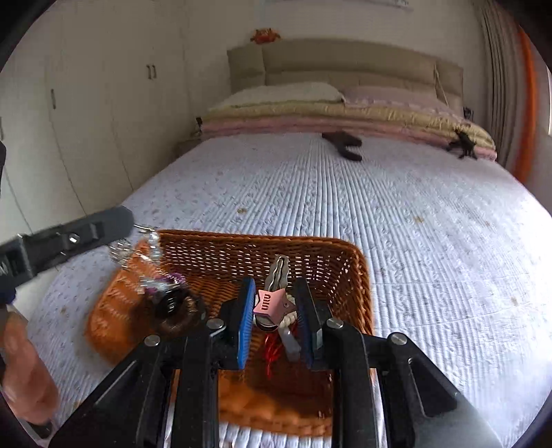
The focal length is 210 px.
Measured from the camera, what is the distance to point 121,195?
1110 millimetres

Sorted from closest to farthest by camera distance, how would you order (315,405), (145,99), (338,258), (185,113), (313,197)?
(315,405) < (338,258) < (313,197) < (145,99) < (185,113)

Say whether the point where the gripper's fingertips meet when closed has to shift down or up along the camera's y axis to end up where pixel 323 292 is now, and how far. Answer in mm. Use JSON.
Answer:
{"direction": "down", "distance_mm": 37}

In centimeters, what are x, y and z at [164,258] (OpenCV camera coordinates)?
(-16.1, 4.2, 27.6)

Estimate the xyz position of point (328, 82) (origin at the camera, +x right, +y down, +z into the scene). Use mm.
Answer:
(371, -1022, 1186)

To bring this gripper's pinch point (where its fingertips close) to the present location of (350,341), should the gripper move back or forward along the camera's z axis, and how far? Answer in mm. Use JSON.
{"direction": "back", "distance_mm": 63}

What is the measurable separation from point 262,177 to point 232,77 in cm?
135.2

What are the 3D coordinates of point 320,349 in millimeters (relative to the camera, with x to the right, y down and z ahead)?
(17, 45, 70)

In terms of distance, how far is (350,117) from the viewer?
2.772 ft

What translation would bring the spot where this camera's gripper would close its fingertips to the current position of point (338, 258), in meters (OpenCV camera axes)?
(0.067, -0.005, 0.092)

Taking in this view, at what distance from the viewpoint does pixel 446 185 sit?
446mm

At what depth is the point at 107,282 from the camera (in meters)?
0.28

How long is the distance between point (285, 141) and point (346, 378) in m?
0.85

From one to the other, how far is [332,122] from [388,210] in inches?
26.65

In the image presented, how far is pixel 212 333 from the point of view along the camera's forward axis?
7.4 cm

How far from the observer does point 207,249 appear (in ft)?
0.85

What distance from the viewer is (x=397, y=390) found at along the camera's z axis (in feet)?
0.14

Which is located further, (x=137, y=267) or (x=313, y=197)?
(x=313, y=197)

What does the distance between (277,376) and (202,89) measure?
6.739 feet

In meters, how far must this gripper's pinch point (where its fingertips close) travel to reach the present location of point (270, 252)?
0.11

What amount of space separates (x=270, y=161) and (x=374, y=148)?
1.336 feet

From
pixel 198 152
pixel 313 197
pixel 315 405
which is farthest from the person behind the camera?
pixel 198 152

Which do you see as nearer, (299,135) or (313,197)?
(313,197)

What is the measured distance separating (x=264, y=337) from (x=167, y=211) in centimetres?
37.7

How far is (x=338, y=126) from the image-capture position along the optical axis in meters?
0.87

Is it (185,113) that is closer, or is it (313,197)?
(313,197)

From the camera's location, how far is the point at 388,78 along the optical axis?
1.05m
